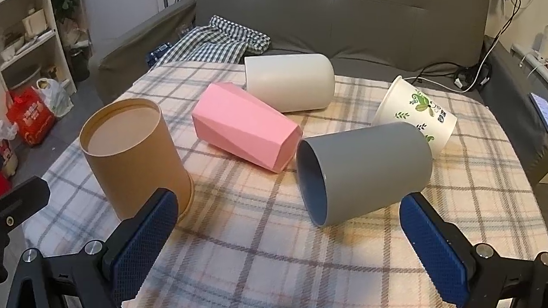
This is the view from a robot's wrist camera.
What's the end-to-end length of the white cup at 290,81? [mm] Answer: Best guess, 101 mm.
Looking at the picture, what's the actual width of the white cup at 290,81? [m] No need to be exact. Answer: The white cup at 290,81: about 0.07 m.
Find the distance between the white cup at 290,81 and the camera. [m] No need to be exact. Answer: 0.30 m.
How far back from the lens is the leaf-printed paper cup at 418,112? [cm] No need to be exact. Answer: About 25 cm from the camera.
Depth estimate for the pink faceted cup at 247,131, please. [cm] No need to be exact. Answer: Roughly 23 cm.
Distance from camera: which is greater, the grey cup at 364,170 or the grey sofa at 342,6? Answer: The grey sofa lies farther out.
